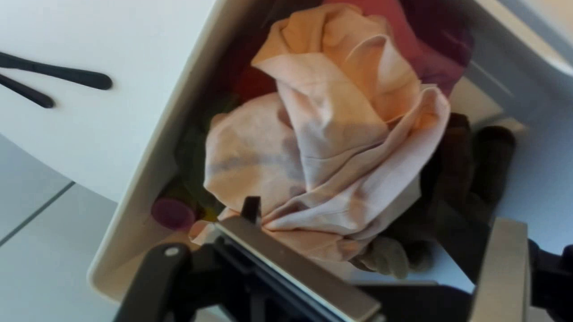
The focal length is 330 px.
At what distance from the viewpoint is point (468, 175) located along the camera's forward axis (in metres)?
0.298

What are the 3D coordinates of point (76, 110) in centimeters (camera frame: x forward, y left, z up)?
(39.5, 25.5, 6.3)

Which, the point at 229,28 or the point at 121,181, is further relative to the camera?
the point at 121,181

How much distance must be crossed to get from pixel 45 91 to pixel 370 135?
397 mm

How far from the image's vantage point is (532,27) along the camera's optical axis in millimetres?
188

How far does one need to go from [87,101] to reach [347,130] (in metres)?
0.343

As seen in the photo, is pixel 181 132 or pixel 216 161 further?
pixel 181 132

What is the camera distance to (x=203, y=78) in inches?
10.01

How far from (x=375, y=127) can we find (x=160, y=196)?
0.281 meters

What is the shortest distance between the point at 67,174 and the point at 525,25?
52.8cm

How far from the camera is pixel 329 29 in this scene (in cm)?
21.2

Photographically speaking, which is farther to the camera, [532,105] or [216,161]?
[532,105]

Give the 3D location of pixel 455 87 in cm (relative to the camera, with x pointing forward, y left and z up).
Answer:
(31.9, -16.2, 7.3)

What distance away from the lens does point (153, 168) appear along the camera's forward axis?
287 mm

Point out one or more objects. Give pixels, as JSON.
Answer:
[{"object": "crumpled pale pink cloth", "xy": [331, 121]}]

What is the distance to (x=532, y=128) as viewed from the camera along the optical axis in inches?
12.73

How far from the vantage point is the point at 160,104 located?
37.3 centimetres

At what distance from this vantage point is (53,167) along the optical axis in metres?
0.456
